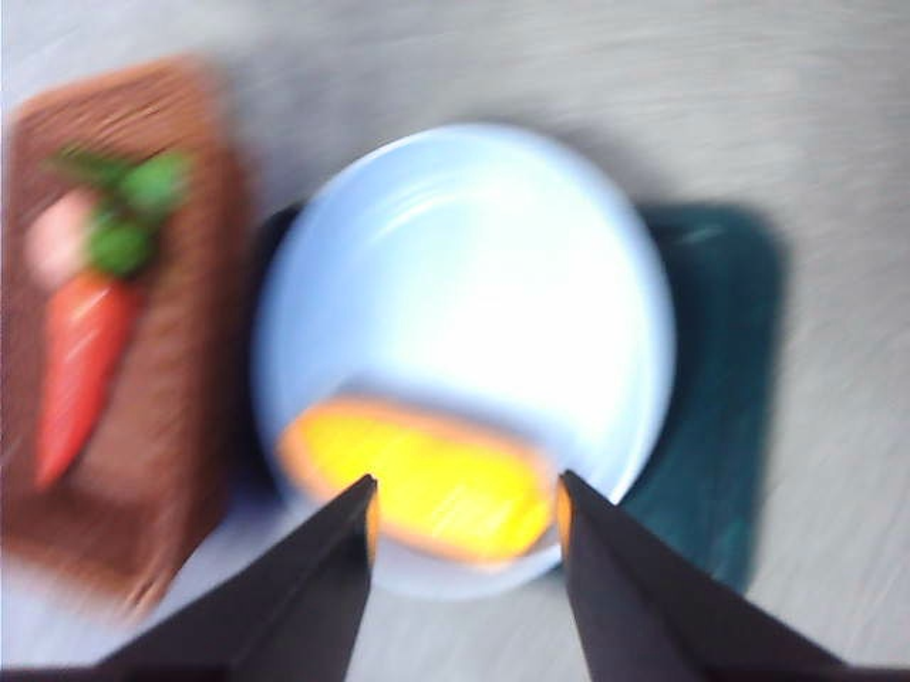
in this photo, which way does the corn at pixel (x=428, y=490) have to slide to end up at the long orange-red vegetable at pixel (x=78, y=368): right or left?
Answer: left
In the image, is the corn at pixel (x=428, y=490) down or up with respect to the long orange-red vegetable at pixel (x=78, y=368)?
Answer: down
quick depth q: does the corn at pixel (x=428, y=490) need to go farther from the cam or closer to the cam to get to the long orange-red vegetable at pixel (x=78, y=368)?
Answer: farther
